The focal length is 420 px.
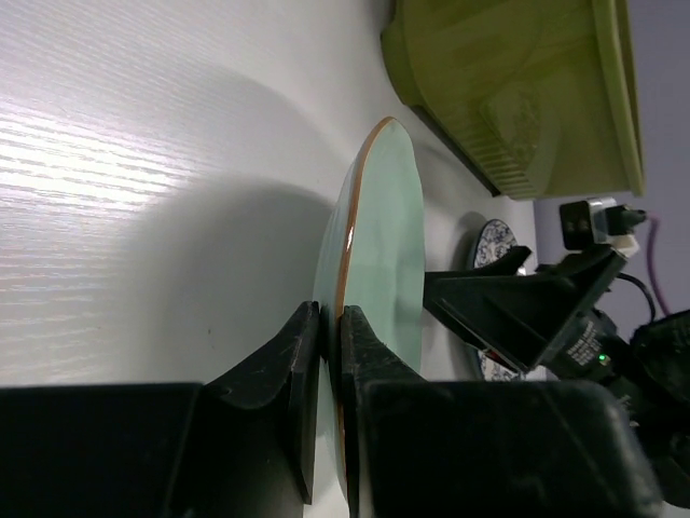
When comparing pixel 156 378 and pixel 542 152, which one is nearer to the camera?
pixel 156 378

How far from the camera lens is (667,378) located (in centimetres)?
28.2

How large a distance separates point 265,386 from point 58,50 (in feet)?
0.535

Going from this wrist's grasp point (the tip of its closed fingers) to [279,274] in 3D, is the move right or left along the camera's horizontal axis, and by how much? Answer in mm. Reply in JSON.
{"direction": "left", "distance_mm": 33}

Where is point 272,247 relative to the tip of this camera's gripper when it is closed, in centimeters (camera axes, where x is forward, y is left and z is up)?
(8.9, 3.7, 2.6)

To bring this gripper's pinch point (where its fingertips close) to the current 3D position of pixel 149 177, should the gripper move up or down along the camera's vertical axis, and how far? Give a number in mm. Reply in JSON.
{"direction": "up", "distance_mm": 54}

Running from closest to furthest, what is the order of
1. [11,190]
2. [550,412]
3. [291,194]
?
1. [550,412]
2. [11,190]
3. [291,194]

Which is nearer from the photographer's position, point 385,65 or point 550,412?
point 550,412

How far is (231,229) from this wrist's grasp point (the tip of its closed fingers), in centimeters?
9.3

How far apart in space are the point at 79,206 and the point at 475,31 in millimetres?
291

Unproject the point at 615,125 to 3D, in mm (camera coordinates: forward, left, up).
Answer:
(345, -221, 115)

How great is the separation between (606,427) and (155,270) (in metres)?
0.183

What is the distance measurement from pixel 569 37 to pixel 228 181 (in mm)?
245

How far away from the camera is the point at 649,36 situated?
664 mm

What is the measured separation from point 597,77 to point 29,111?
337mm

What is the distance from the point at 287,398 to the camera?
7.0 centimetres

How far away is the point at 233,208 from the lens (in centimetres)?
21.9

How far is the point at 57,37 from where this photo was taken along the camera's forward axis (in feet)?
0.520

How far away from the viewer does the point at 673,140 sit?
640mm

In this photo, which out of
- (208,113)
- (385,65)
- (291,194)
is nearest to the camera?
(208,113)

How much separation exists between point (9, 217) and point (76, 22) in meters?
0.083

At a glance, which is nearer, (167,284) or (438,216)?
(167,284)

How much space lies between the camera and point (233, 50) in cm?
22.7

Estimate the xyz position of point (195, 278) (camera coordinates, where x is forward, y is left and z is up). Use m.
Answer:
(0.198, 0.072, -0.006)

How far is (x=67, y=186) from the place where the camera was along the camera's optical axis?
0.515 ft

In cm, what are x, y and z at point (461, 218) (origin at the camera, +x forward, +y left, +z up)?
(47.0, -12.7, 5.2)

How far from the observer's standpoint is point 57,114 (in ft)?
0.512
